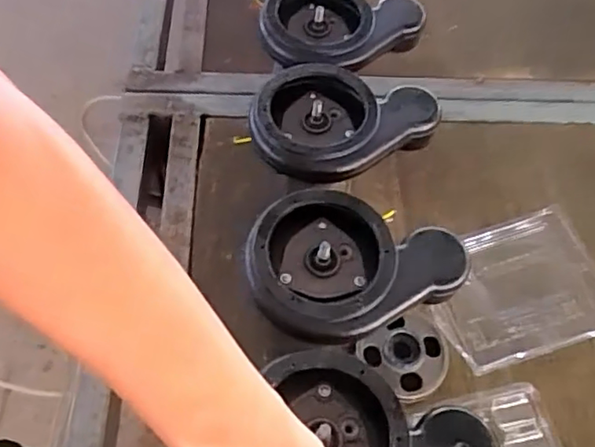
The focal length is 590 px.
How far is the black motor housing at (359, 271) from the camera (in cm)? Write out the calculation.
Opposite edges: (244, 266), (468, 266)
Real size ≈ 17.4 cm
Size in the image = 468 − 244 = 224 px
Depth = focal length × real size ÷ size in the image = 590 × 17.4 ÷ 224 = 45.8 cm
